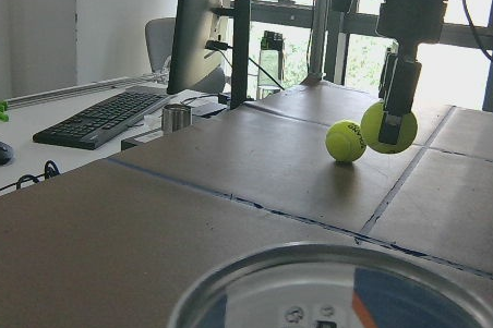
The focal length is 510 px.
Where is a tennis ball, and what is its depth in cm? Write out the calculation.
Pixel: (346, 146)
Endpoints: (338, 122), (351, 160)
Span in pixels = sqrt((351 - 338)^2 + (160 - 122)^2) = 40 px
Physical span: about 6.4 cm
Depth = focal length * physical span / span in pixels = 510 * 6.4 / 40 = 81.6 cm
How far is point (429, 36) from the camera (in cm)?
54.8
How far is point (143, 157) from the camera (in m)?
0.772
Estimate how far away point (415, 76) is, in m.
0.567
